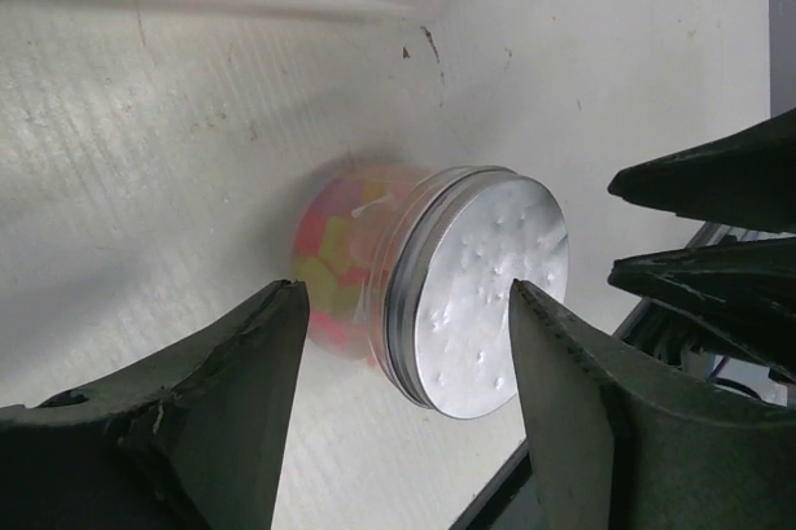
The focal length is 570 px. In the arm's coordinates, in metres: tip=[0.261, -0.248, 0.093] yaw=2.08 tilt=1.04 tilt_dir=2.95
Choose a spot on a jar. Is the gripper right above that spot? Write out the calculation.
Jar: pixel (420, 237)
Spot straight below the gripper: (250, 254)
Gap right in the picture ≈ 0.017 m
Gap up in the picture ≈ 0.012 m
Picture right, in the arm's axes = (cos(yaw), sin(yaw)) = (cos(2.08), sin(2.08)) = (-0.487, 0.873)
Picture up, in the arm's axes = (-sin(yaw), cos(yaw)) = (-0.873, -0.487)
Move = gap right * picture right + gap up * picture up = 0.017 * (-0.487, 0.873) + 0.012 * (-0.873, -0.487) = (-0.019, 0.009) m
Goal = tip + move = (0.261, -0.248) + (-0.019, 0.009) = (0.242, -0.239) m
Distance to move = sqrt((-0.019)^2 + 0.009^2) = 0.021 m
Lined up (within 0.02 m)? 0.021 >= 0.02, so no
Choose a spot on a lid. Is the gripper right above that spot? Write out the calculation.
Lid: pixel (489, 239)
Spot straight below the gripper: (250, 254)
Gap right in the picture ≈ 0.042 m
Gap up in the picture ≈ 0.010 m
Picture right, in the arm's axes = (cos(yaw), sin(yaw)) = (cos(2.08), sin(2.08)) = (-0.487, 0.873)
Picture up, in the arm's axes = (-sin(yaw), cos(yaw)) = (-0.873, -0.487)
Move = gap right * picture right + gap up * picture up = 0.042 * (-0.487, 0.873) + 0.010 * (-0.873, -0.487) = (-0.029, 0.032) m
Goal = tip + move = (0.261, -0.248) + (-0.029, 0.032) = (0.232, -0.216) m
Distance to move = sqrt((-0.029)^2 + 0.032^2) = 0.043 m
Lined up (within 0.02 m)? 0.043 >= 0.02, so no
